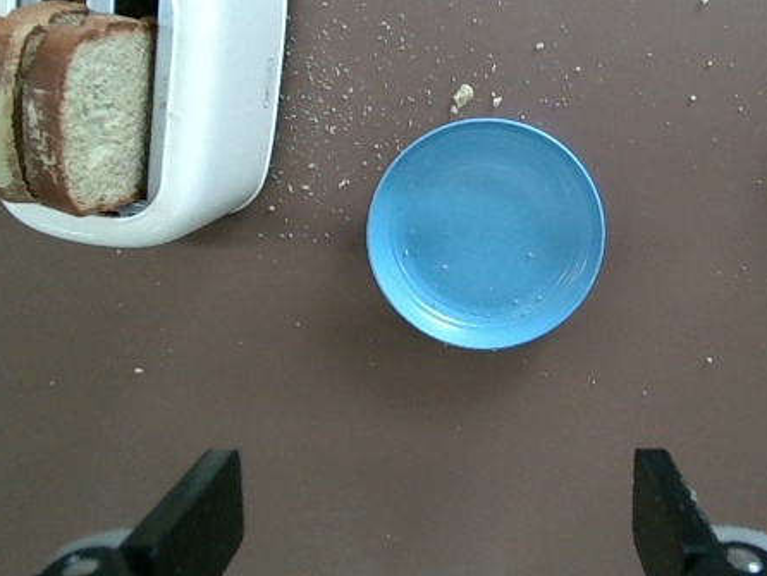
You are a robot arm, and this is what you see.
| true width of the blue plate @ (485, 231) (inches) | 7.7 |
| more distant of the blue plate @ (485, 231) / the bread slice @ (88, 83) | blue plate |
